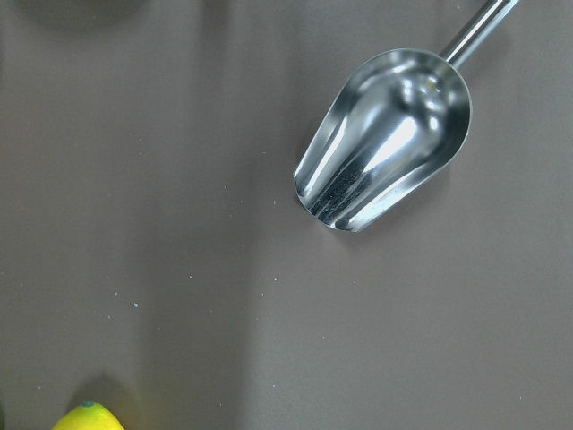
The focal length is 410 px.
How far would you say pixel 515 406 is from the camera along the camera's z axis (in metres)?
0.328

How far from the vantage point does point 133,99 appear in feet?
1.150

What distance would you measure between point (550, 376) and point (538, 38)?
0.899 feet

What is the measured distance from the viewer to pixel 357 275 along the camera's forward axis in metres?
0.337

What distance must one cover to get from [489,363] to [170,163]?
0.306 m

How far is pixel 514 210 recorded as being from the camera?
0.333 metres

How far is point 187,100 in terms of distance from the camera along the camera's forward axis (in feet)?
1.144

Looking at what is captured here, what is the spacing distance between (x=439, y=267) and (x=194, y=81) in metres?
0.254

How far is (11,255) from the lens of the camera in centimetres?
34.9

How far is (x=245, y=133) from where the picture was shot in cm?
34.5

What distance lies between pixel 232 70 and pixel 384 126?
137mm

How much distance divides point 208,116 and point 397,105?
0.505 feet

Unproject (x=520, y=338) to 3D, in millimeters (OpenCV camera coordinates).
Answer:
(186, 99, 329)

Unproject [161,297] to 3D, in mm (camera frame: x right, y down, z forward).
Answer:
(-104, 70, 343)

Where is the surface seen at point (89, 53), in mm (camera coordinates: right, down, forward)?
(-170, -137, 354)

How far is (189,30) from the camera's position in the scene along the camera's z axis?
0.351 m

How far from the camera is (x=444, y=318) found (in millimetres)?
332

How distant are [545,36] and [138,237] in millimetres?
375
